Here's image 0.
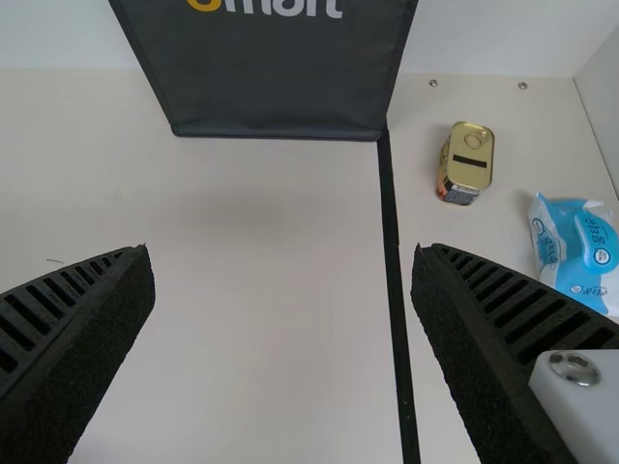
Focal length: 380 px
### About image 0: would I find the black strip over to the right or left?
right

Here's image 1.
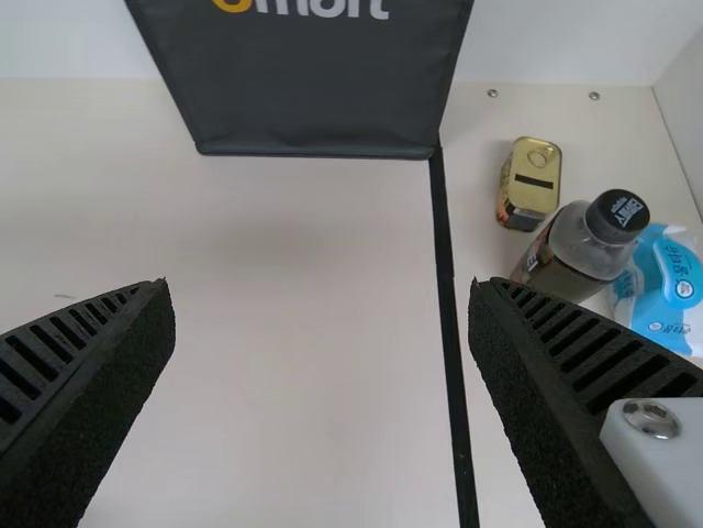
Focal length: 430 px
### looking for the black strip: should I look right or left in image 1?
right

